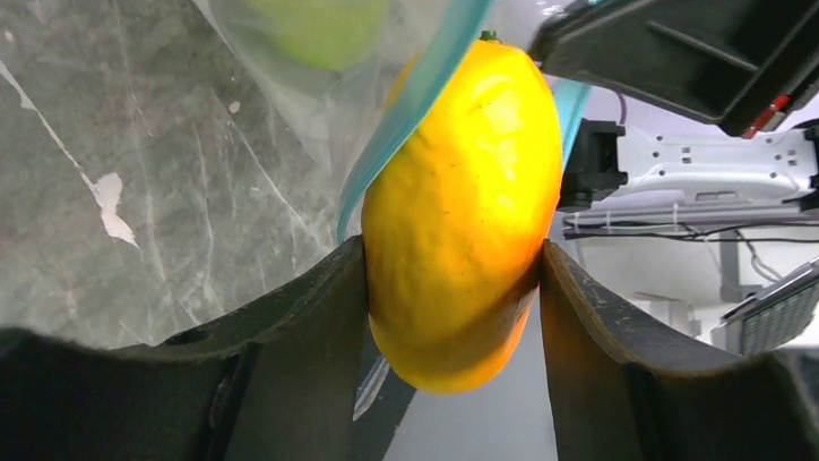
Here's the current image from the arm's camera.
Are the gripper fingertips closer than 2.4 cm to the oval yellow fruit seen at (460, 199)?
no

